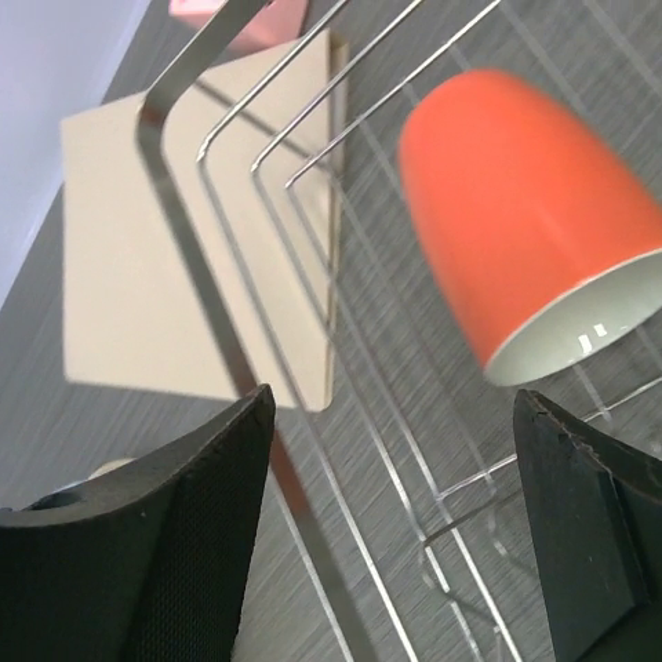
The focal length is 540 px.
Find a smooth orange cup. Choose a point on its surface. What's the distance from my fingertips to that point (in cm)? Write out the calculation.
Where the fingertips would meet: at (400, 400), depth ≈ 14.9 cm
Smooth orange cup: at (553, 251), depth ≈ 16.1 cm
Ahead = object depth - fingertip depth = 16.1 - 14.9 = 1.2 cm
Right of the fingertips ≈ 4.5 cm
Down from the fingertips ≈ -4.3 cm
Straight-line distance = √(ahead² + right² + down²) = √(1.2² + 4.5² + (-4.3)²) = 6.3 cm
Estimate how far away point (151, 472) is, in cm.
8.8
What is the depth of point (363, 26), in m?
0.34
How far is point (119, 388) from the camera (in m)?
0.45
